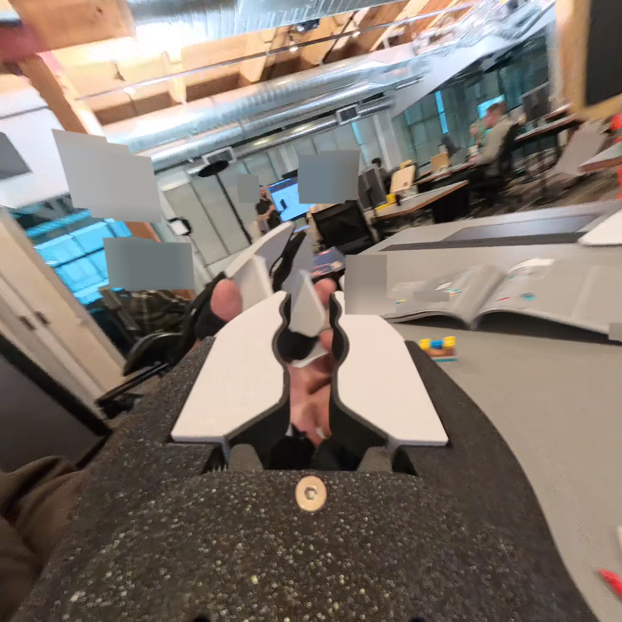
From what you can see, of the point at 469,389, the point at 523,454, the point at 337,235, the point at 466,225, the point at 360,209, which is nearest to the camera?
the point at 523,454

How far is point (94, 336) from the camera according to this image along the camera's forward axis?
3450mm

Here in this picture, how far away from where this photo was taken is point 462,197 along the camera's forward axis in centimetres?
363.6

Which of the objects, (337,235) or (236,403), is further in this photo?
(337,235)

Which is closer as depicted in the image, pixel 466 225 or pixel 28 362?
pixel 28 362

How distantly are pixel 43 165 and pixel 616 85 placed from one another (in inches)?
193.59

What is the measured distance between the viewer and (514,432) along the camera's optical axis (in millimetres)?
185

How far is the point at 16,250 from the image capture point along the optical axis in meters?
2.948

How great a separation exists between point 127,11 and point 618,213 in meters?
3.011

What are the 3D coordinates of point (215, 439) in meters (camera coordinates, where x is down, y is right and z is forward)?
(0.031, -0.023, 0.063)

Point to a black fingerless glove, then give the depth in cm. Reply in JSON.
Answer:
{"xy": [210, 323], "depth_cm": 17.2}

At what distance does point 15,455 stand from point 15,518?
0.355 m

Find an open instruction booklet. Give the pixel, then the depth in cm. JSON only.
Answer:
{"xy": [471, 296], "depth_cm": 32.6}

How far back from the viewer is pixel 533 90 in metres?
2.789

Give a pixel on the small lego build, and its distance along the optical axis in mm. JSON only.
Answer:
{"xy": [437, 348], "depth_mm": 276}

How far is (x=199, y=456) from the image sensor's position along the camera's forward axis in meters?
0.059

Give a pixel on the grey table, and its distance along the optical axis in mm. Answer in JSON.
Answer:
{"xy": [504, 420], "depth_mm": 194}

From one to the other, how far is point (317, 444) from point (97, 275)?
574.8 centimetres

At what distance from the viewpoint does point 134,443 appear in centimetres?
6.1

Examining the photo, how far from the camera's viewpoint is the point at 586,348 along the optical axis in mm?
221

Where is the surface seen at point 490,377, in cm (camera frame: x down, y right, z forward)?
(6.0, 16.0, 23.3)
